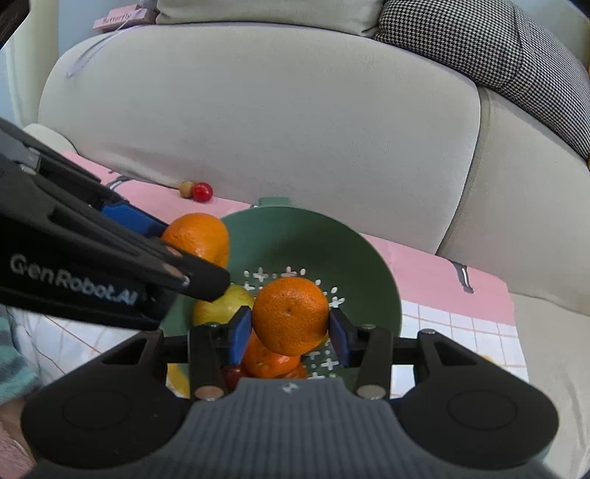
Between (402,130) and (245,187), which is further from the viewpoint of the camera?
(245,187)

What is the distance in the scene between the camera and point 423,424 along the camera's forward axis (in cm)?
4.3

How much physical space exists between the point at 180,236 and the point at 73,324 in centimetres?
21.9

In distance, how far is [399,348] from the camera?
8.7cm

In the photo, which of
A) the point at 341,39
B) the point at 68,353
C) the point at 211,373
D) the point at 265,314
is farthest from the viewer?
the point at 341,39

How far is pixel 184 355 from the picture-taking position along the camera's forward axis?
0.087m

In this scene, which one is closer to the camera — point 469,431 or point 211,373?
point 469,431

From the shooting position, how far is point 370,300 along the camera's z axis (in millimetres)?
246

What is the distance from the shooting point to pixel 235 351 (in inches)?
3.86

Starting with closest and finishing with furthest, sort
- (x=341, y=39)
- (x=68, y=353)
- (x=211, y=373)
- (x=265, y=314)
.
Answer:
(x=211, y=373) → (x=265, y=314) → (x=68, y=353) → (x=341, y=39)

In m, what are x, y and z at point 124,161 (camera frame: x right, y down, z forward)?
(-0.302, -0.157, 0.405)

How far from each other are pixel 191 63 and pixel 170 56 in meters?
0.048

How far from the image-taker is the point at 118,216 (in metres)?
0.114

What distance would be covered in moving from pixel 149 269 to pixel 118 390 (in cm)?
3.2

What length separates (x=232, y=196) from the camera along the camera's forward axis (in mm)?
401

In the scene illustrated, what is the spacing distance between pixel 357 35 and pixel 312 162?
23.1 cm

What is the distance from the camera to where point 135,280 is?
63 millimetres

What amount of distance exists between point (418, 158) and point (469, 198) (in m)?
0.100

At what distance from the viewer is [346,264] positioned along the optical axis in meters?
0.273

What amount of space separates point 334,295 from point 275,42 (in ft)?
1.152

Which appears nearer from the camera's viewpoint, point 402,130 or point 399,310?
point 399,310

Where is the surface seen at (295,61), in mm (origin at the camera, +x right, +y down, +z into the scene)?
(1, -258, 315)

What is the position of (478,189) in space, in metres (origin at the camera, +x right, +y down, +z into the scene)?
(0.268, -0.088, 0.333)
